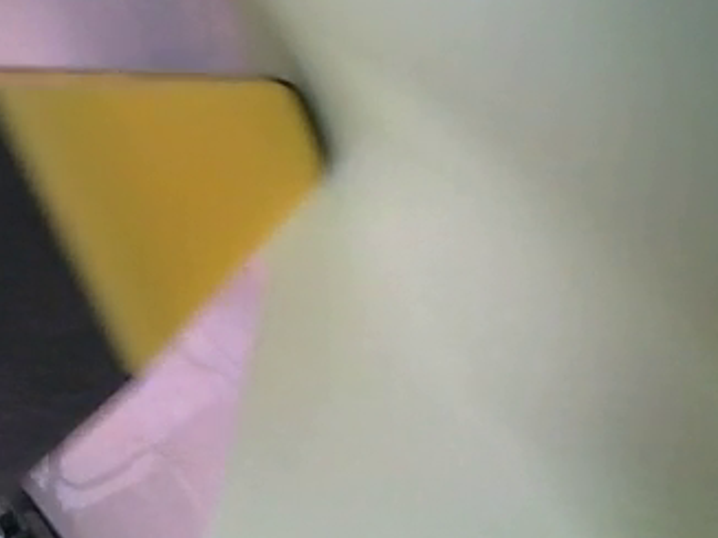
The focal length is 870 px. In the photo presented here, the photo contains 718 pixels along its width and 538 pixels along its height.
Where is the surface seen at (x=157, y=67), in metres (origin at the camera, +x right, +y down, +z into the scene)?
(-0.036, -0.036, 0.160)

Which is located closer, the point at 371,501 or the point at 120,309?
the point at 120,309

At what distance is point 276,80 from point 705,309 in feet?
0.22

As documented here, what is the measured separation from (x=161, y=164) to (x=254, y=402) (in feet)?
0.28

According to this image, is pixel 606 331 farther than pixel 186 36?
No

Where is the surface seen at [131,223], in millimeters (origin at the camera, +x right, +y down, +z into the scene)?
(-26, -5, 100)

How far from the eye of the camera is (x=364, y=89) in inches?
4.37

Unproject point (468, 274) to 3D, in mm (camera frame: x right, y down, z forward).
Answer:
(14, 1, 107)

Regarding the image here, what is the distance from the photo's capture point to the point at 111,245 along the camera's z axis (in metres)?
0.10

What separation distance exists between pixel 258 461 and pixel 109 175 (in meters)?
0.10

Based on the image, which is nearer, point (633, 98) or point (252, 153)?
point (633, 98)

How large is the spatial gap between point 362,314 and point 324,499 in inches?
2.09

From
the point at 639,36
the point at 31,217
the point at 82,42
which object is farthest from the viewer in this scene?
the point at 82,42

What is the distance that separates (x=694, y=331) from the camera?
0.266 ft

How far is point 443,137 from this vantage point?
102mm

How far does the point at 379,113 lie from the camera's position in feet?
0.36

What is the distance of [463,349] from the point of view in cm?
11.3

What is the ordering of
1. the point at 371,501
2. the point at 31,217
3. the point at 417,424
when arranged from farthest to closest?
1. the point at 371,501
2. the point at 417,424
3. the point at 31,217

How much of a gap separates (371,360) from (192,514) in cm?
13.5

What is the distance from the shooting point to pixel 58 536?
478 millimetres

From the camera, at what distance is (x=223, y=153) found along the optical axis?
109 millimetres

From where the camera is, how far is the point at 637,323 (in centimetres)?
8.6
